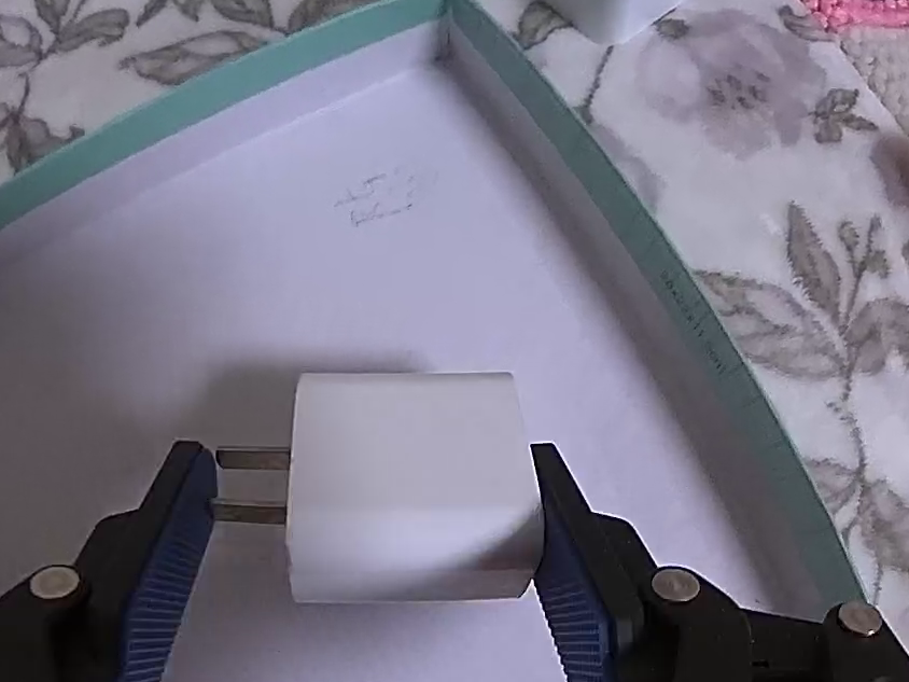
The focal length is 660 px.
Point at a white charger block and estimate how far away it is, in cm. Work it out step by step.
Pixel: (413, 497)
Endpoints: (288, 488), (536, 486)
Apparent size = √((536 - 288)² + (488 - 486)²) = 248 px
Physical size ≈ 3.9 cm
Distance from the camera = focal length × physical size / apparent size = 660 × 3.9 / 248 = 10.4 cm
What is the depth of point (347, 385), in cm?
11.3
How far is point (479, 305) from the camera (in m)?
0.162
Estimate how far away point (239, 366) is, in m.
0.164
